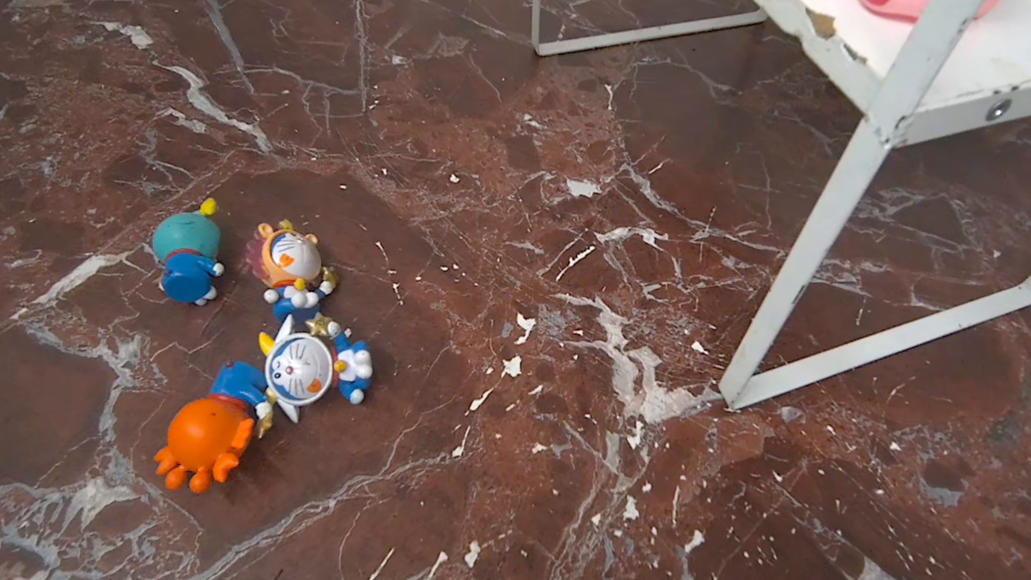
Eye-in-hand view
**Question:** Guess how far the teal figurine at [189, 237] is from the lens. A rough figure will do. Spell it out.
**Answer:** Twenty-nine centimetres.

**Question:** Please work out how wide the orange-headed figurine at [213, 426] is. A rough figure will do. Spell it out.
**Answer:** Three centimetres.

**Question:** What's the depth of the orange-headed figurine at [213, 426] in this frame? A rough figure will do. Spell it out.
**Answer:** Twenty-four centimetres.

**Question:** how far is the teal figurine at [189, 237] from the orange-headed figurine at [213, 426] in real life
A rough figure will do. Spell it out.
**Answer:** Ten centimetres.

